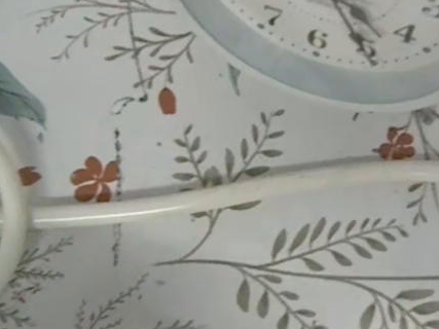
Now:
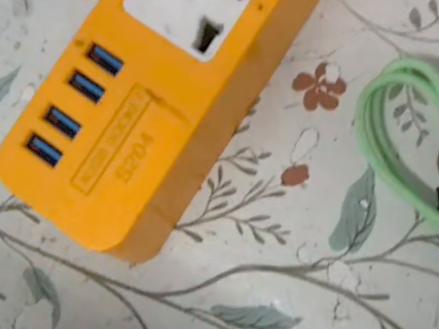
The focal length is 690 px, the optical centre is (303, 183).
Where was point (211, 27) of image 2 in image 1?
out of view
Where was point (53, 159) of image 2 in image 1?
out of view
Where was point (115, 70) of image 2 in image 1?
out of view
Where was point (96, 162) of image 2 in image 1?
out of view
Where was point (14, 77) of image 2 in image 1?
out of view
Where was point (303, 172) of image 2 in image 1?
out of view
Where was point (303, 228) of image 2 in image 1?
out of view
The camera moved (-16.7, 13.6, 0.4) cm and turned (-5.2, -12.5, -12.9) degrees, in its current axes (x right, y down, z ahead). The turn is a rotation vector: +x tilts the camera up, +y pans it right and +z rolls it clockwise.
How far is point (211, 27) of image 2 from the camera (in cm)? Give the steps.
In image 1: out of view, so can't triangulate
Estimated depth ≈ 21.5 cm
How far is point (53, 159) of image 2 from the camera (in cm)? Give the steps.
In image 1: out of view, so can't triangulate
Estimated depth ≈ 20.8 cm
